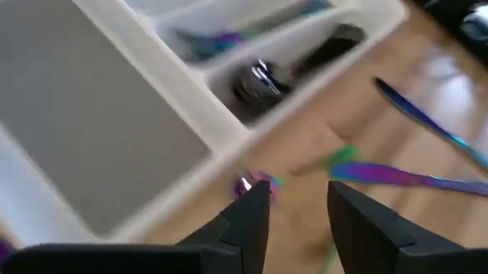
the blue-purple knife near 432,179 less than 0.4 m from the end effector fingertips
Format: JSON Answer: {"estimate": true}
